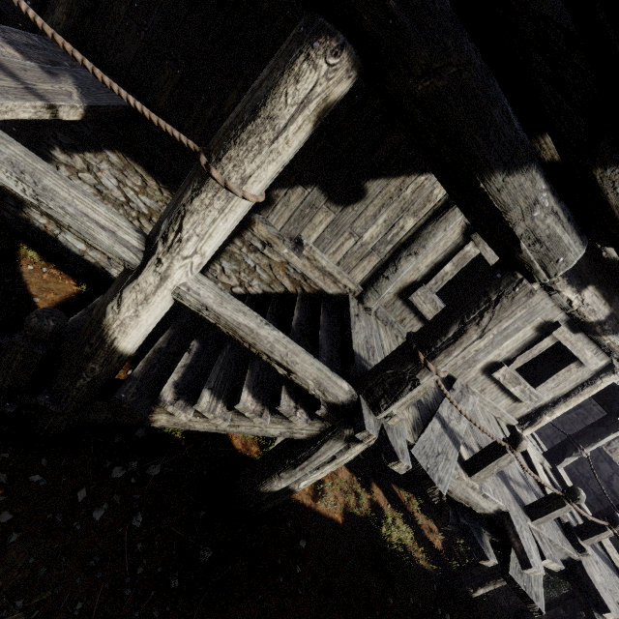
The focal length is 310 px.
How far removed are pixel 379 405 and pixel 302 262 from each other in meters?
2.44

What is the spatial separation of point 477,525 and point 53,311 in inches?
214

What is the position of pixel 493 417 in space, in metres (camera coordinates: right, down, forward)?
(3.80, 2.22, 6.38)

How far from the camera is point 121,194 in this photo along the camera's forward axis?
4195 millimetres

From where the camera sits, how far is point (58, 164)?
4.00 meters

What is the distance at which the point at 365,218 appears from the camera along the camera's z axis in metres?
4.38

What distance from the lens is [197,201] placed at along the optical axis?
2068 mm

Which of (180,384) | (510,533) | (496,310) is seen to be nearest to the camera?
(496,310)

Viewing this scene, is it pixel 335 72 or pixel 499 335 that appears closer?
pixel 335 72

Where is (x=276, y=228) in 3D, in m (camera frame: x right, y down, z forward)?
(-0.48, -1.15, 4.43)

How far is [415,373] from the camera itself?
2.83m

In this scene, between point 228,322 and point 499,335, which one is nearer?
point 228,322

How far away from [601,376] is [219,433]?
6962 mm

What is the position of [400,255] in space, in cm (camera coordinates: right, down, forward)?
(135, -79, 458)

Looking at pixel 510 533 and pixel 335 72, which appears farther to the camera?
pixel 510 533

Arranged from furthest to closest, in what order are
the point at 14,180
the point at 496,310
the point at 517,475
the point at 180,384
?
1. the point at 517,475
2. the point at 180,384
3. the point at 496,310
4. the point at 14,180

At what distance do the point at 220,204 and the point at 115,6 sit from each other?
3.12 metres

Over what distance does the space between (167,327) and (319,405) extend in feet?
7.37

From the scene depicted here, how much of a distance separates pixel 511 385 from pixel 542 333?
115 centimetres

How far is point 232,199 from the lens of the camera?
81.4 inches

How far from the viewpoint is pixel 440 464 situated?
328cm

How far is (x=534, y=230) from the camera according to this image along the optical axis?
2227 mm

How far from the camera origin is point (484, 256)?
4719 millimetres
